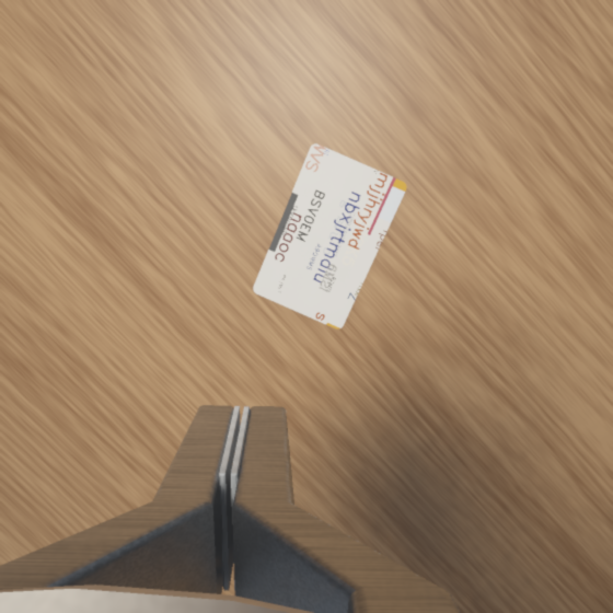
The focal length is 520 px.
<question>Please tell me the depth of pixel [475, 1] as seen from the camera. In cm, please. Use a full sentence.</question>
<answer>Measured from the camera, pixel [475, 1] is 24.7 cm away.</answer>
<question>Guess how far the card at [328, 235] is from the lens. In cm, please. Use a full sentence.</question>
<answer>Relative to the camera, the card at [328, 235] sits at a depth of 27.7 cm.</answer>
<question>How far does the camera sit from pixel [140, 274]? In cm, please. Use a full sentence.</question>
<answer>Pixel [140, 274] is at a depth of 29.3 cm.</answer>
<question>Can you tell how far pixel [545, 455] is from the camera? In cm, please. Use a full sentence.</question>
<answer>The range from the camera to pixel [545, 455] is 29.1 cm.</answer>
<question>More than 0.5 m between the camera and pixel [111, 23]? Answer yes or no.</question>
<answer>No</answer>
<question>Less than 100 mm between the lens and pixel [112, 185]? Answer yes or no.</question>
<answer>No</answer>
